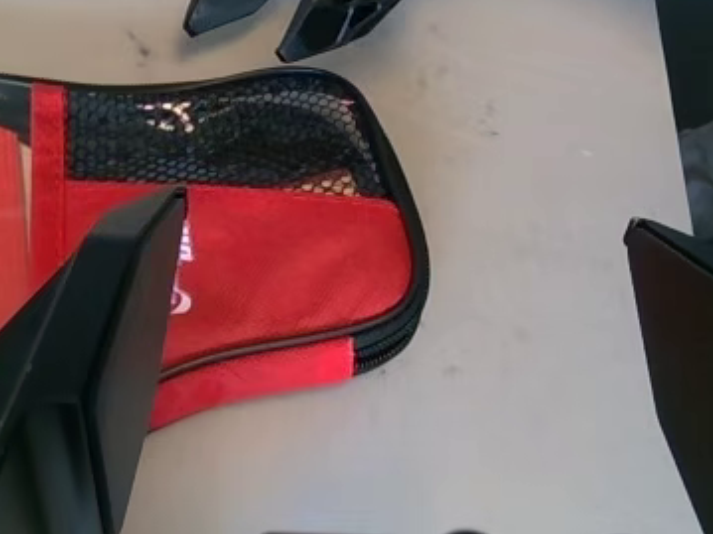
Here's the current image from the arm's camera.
* **nearest pick (the point at (279, 382), the point at (40, 441)):** point at (40, 441)
* **true distance the point at (84, 497) to the point at (279, 382) (cm):** 16.3
* **the point at (2, 411) range from camera (cm):** 7.7
* **measured distance the point at (676, 207) to the point at (201, 74) (cm):** 20.9
* **the point at (84, 497) camera depth (cm):** 8.7
